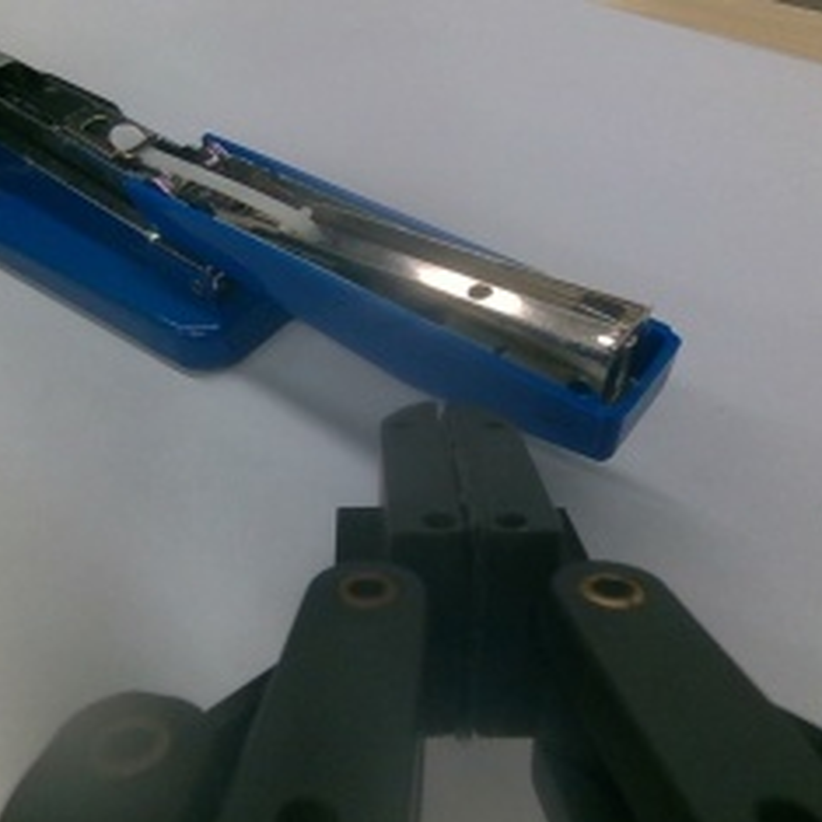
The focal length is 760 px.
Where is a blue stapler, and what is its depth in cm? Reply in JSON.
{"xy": [190, 239], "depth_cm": 15.8}
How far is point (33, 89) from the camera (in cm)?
18.9
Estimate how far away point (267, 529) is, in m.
0.14
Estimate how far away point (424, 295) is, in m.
0.13
